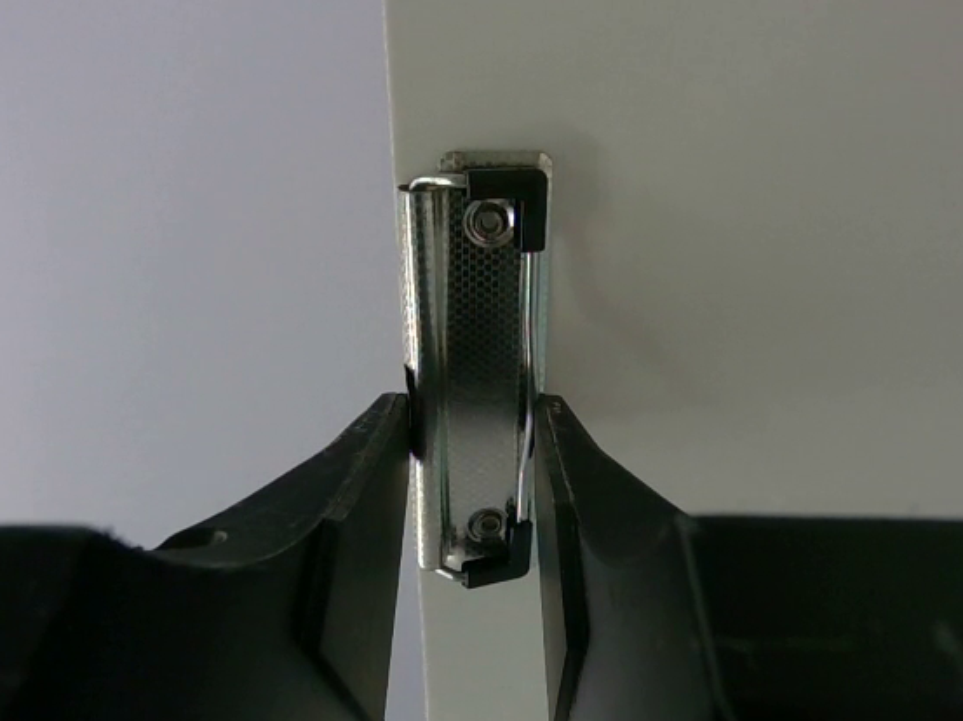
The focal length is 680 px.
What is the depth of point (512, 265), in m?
0.129
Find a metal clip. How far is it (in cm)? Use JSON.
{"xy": [476, 216], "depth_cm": 12.5}
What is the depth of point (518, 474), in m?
0.148
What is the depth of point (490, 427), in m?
0.143
